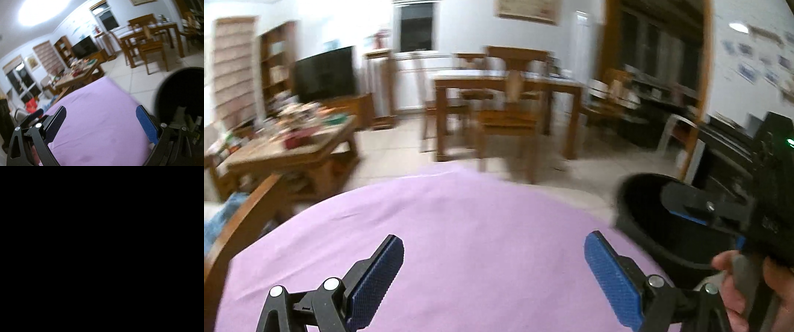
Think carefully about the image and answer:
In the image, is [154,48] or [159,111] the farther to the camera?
[154,48]

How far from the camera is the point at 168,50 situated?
1752mm

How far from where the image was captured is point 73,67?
2382 mm

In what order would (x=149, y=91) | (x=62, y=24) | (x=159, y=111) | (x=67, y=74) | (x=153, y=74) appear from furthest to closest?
(x=62, y=24) → (x=67, y=74) → (x=153, y=74) → (x=149, y=91) → (x=159, y=111)

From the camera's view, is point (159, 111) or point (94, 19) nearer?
point (159, 111)

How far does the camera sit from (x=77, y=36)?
3471mm

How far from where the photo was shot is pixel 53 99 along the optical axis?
1.111 meters

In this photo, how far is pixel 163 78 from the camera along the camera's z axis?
1.165 meters

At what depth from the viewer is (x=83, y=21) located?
298.2cm

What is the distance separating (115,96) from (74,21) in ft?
13.608

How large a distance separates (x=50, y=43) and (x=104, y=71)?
3.305 metres

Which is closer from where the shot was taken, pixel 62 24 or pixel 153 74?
pixel 153 74

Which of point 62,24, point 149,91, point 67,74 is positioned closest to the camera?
point 149,91

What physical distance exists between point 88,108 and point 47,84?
11.341ft

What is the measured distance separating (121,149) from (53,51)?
15.152ft

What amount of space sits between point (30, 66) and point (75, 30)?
2.494 metres

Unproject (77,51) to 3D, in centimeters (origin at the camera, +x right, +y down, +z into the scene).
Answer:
(-109.6, -138.6, 358.4)

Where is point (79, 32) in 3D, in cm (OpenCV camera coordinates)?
(-99.9, -226.3, 333.8)

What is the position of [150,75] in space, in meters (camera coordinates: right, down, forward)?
(0.876, -0.142, 1.402)

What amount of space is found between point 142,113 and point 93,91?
0.277 meters

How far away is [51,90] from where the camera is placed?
2605 millimetres

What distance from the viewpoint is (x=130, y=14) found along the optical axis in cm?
235.5

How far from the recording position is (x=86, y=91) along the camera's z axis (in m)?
0.391
